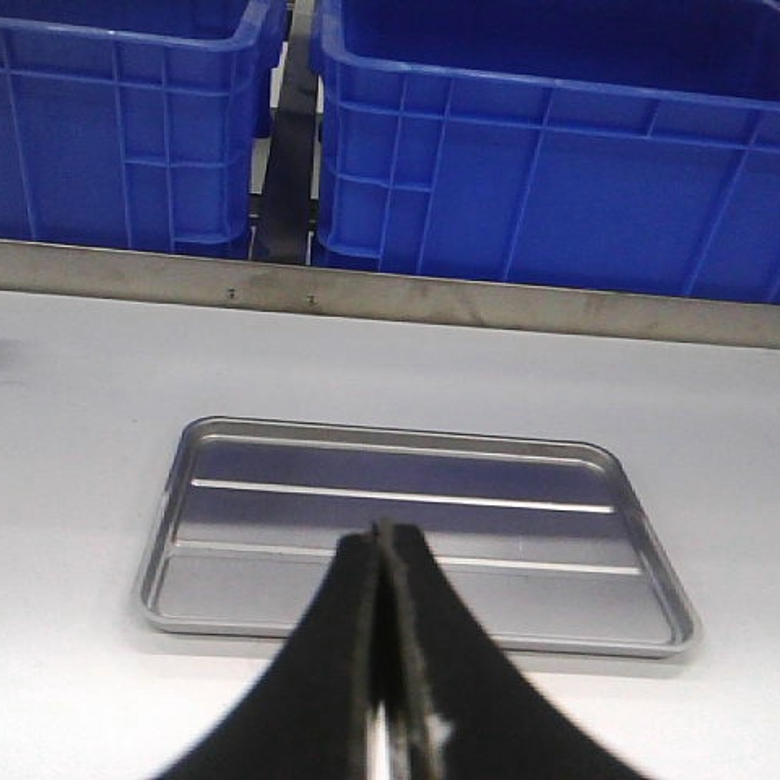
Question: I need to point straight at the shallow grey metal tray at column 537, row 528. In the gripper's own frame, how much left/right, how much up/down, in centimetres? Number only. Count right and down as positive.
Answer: (7.9, 14.1)

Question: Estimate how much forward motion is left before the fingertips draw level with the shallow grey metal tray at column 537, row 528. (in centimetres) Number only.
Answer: 24.7

